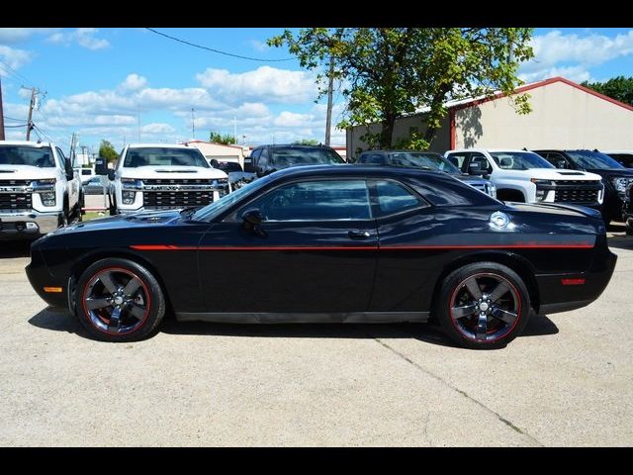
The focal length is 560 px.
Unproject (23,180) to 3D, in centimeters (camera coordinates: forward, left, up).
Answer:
(888, 465, 90)

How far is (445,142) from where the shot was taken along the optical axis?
23.3 m

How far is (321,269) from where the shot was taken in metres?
4.65

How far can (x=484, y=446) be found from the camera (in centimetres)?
312

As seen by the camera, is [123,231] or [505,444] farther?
[123,231]

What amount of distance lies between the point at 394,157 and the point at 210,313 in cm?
838

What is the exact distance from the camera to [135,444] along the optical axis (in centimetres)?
312

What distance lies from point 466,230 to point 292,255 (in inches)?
58.3

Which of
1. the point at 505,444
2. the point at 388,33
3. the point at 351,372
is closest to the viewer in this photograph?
the point at 505,444

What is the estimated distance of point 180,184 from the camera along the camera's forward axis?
31.0ft

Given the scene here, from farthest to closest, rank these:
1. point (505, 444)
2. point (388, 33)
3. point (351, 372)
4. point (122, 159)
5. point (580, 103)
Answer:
point (580, 103), point (388, 33), point (122, 159), point (351, 372), point (505, 444)

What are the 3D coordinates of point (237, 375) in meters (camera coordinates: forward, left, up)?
(4.13, 0.58, -1.02)

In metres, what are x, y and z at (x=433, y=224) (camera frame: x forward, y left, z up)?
(4.75, -0.99, 0.11)

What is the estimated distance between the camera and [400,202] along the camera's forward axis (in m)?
4.84

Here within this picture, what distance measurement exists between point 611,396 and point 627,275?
455 cm

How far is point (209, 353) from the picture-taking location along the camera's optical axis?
15.0 ft

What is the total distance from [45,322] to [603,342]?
5.21 m

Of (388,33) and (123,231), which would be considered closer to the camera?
(123,231)

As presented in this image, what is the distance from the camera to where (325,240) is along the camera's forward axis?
464 centimetres

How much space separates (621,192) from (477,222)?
9488 millimetres

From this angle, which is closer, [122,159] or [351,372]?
[351,372]

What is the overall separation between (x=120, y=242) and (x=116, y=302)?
0.51m

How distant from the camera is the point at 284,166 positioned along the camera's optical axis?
12.2 meters
